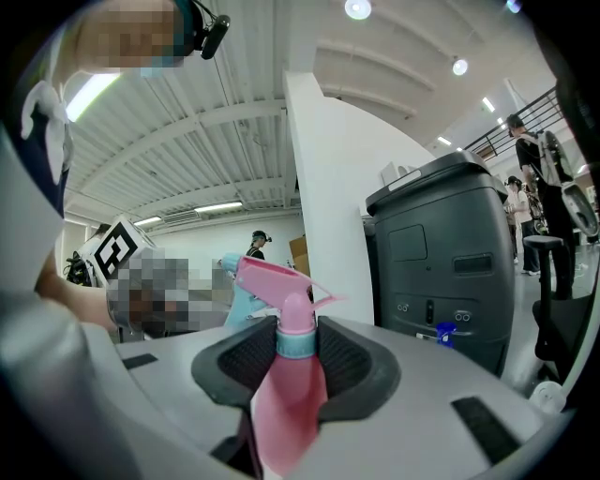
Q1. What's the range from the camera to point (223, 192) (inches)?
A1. 109.1

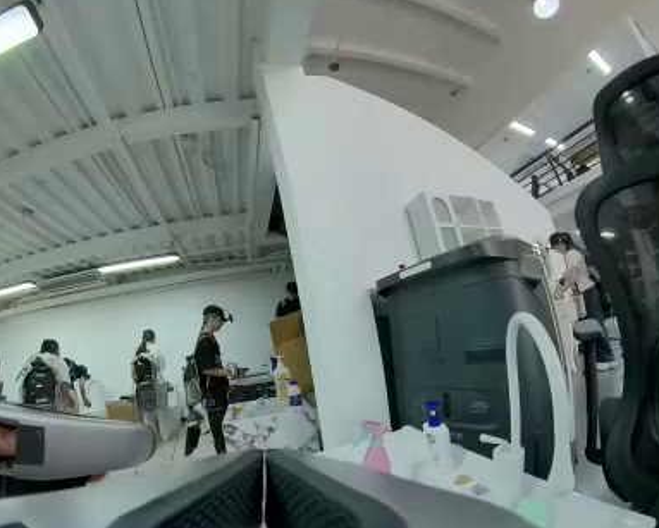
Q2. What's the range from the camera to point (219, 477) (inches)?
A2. 2.6

